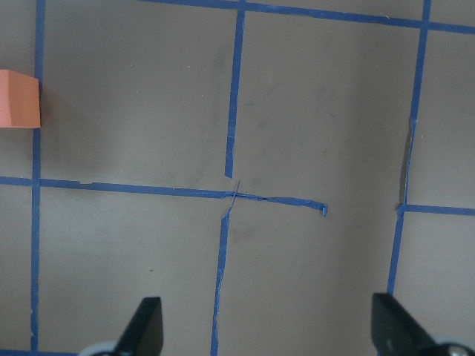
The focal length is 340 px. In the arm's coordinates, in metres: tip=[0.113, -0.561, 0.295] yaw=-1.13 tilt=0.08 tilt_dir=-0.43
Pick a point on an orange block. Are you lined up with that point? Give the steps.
Orange block: at (18, 88)
Going straight down, the gripper lands at: (237, 211)
Offset right in the picture ≈ -0.243 m
Offset up in the picture ≈ 0.153 m
Picture right, in the arm's axes = (cos(yaw), sin(yaw)) = (cos(-1.13), sin(-1.13)) = (0.427, -0.904)
Picture up, in the arm's axes = (-sin(yaw), cos(yaw)) = (0.904, 0.427)
Move = offset right · picture right + offset up · picture up = -0.243 · (0.427, -0.904) + 0.153 · (0.904, 0.427) = (0.035, 0.285) m
New position = tip + move = (0.113, -0.561) + (0.035, 0.285) = (0.148, -0.276) m
Length of the move = √(0.035² + 0.285²) = 0.287 m
Lined up (within 0.02 m)? 0.287 ≥ 0.02, so no
